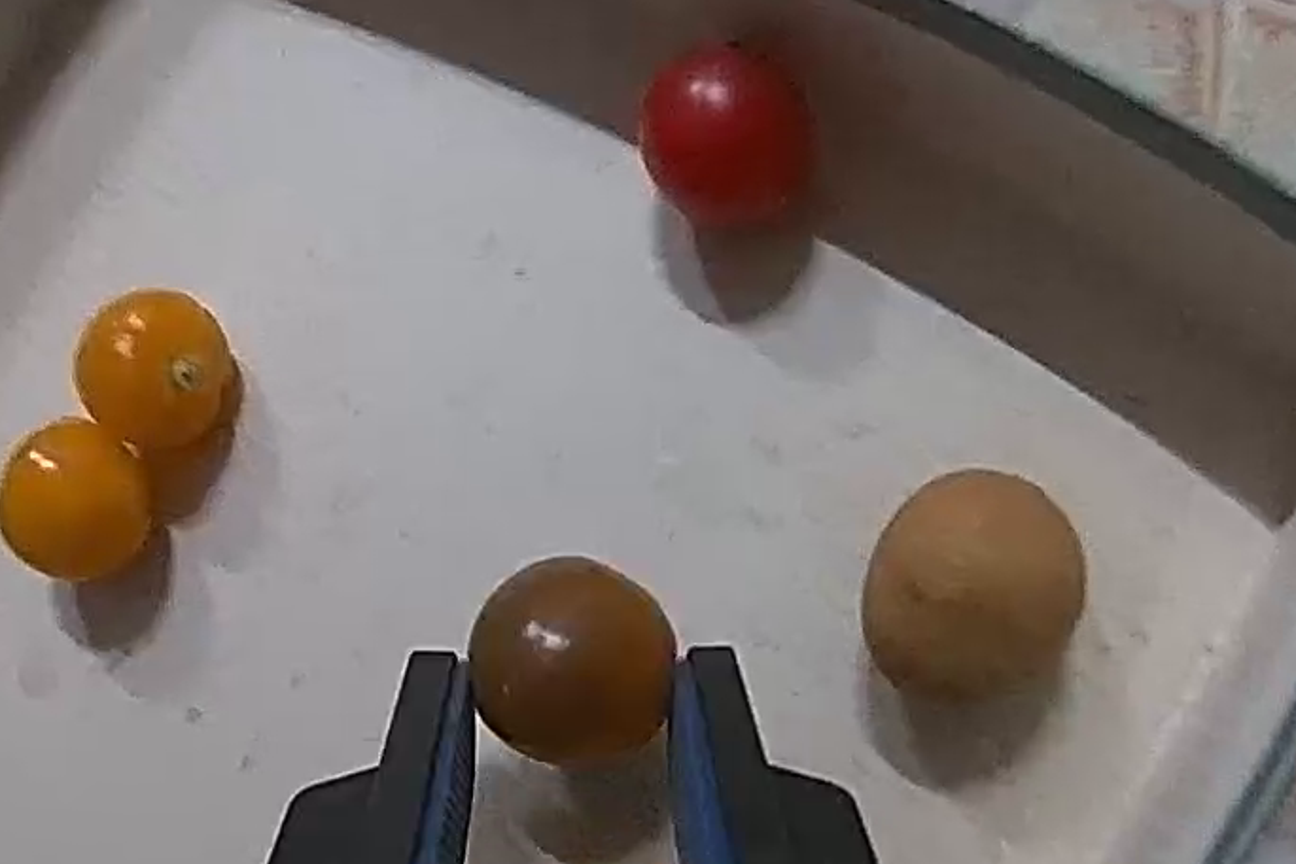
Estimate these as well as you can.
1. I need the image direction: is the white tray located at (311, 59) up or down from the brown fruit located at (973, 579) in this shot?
up
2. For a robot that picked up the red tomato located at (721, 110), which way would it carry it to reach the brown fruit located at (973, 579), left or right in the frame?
right
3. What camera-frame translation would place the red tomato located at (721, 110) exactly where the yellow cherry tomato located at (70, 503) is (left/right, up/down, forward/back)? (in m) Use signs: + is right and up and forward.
-0.083, -0.047, 0.011
